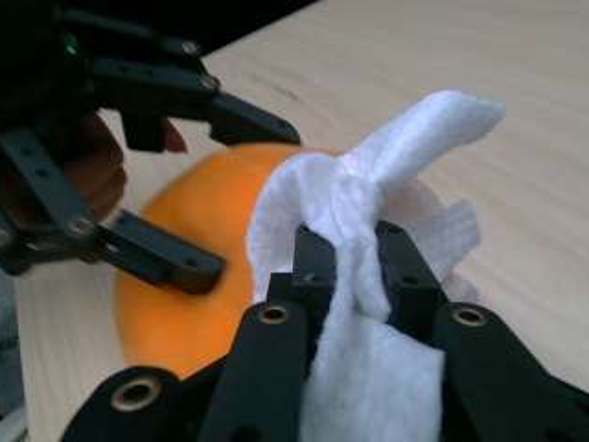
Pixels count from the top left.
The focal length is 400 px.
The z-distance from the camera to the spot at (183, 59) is 7.0 in.
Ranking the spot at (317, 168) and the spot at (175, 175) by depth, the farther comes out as the spot at (175, 175).
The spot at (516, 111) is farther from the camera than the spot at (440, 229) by 5.7 in.
